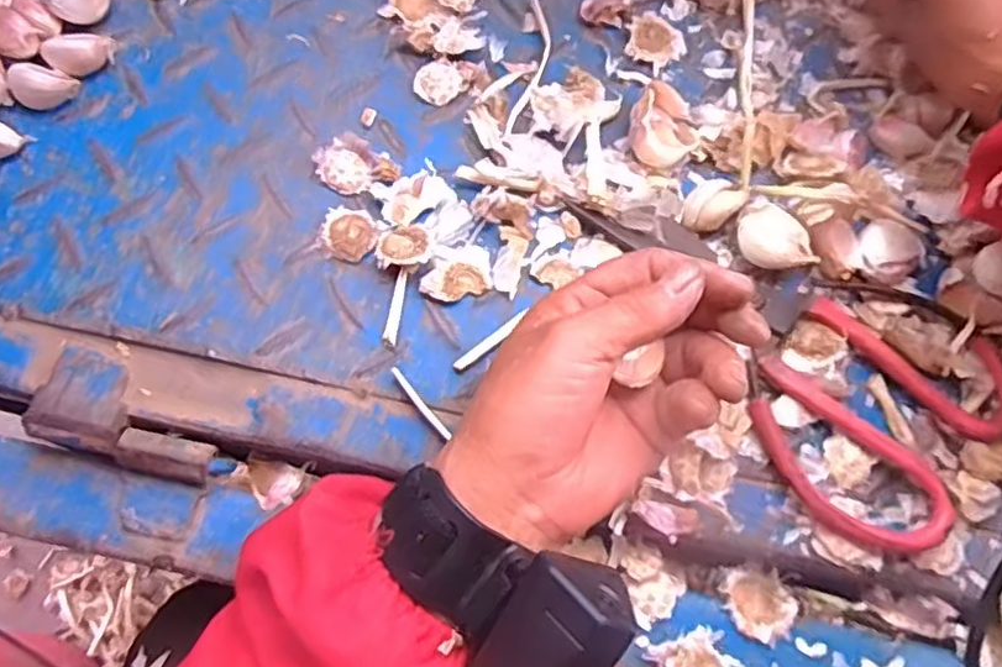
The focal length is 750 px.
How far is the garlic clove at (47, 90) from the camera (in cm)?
37.1
